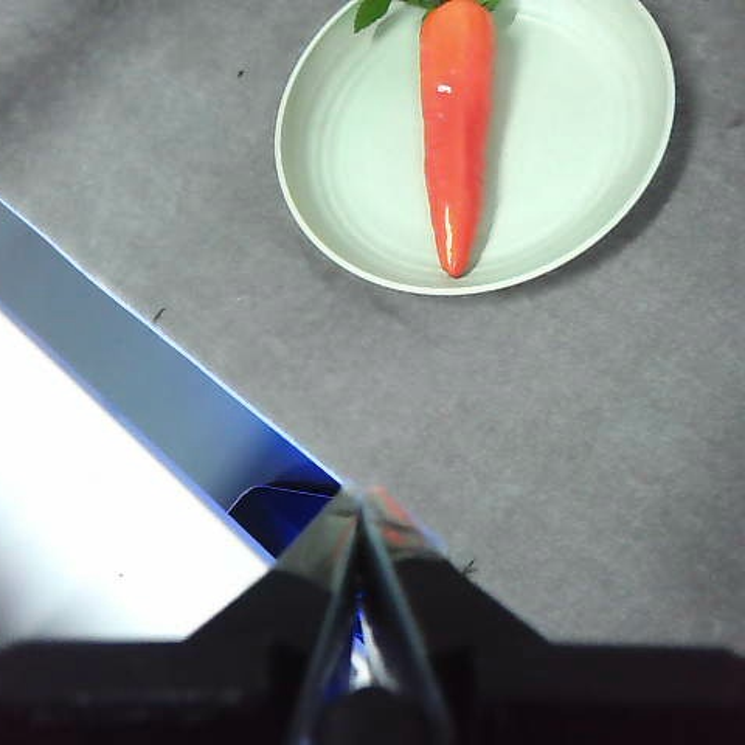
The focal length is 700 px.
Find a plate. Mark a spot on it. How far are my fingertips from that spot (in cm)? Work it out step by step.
Where the fingertips would meet: pixel (360, 505), depth ≈ 13.4 cm
Plate: pixel (567, 138), depth ≈ 35.6 cm
Forward = object depth - fingertip depth = 35.6 - 13.4 = 22.2 cm
Right of the fingertips ≈ 10.4 cm
Down from the fingertips ≈ -14.3 cm
Straight-line distance = sqrt(forward^2 + right^2 + down^2) = sqrt(22.2^2 + 10.4^2 + (-14.3)^2) = 28.4 cm
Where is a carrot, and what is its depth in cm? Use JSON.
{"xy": [455, 132], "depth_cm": 34.1}
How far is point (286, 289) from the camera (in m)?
0.379
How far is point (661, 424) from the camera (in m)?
0.310
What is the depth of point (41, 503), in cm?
37.9
